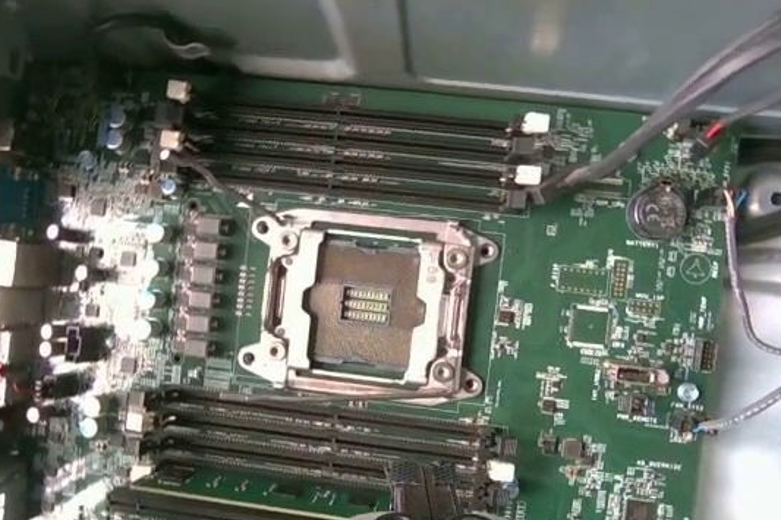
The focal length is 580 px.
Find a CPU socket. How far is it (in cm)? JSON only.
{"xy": [367, 292], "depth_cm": 24.0}
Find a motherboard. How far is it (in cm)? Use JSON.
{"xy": [314, 284], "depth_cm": 24.1}
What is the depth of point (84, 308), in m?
0.25
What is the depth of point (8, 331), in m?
0.24
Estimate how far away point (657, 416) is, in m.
0.23
